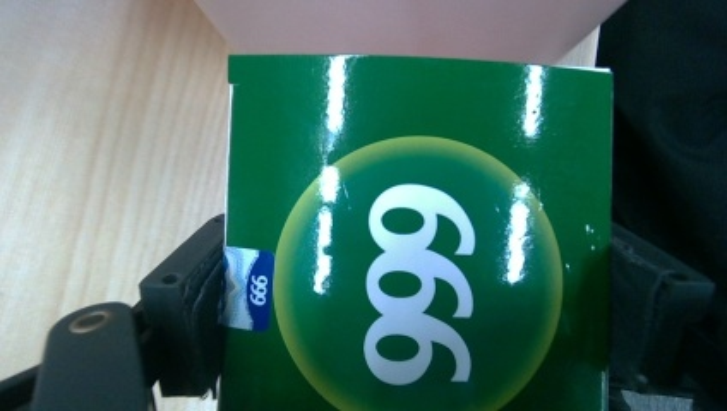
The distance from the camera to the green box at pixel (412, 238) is 7.2 centimeters.
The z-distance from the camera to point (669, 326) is 6.3 centimeters.
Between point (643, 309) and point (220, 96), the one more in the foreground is point (643, 309).
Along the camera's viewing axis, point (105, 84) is 20.6 centimeters out.
